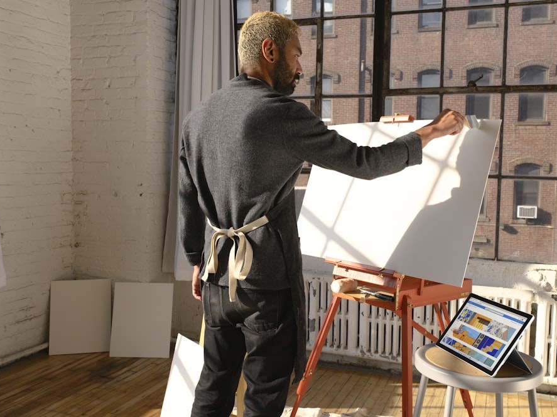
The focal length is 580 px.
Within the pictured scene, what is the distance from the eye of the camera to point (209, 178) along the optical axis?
169cm

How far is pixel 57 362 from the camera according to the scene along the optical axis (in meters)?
3.40

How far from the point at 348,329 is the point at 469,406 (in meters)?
1.07

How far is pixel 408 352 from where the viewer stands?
1.97 m

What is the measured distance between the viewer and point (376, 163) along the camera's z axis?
1.64m

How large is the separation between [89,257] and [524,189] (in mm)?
2670

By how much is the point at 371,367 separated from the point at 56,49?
2723 millimetres

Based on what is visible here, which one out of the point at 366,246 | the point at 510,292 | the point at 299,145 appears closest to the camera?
the point at 299,145

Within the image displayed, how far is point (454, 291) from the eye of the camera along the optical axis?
7.25ft

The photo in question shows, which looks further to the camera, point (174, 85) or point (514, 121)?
point (174, 85)

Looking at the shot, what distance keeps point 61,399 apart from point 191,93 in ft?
6.03

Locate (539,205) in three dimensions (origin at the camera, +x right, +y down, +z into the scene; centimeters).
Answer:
(138, -2, 306)

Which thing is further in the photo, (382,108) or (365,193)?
(382,108)

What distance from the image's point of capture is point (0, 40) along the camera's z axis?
3184 mm

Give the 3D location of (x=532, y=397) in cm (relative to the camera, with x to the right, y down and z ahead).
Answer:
(75, 56, 170)

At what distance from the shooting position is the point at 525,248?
10.2ft

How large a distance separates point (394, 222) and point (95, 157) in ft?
7.30

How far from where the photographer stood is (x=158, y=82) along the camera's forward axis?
3.57m

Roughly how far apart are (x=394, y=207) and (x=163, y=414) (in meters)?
1.39

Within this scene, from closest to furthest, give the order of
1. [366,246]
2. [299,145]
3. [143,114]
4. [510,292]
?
[299,145] < [366,246] < [510,292] < [143,114]

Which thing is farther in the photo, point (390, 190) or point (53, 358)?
point (53, 358)

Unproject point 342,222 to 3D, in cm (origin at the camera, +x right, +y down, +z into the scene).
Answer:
(26, 6, 236)

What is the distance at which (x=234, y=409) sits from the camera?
111 inches
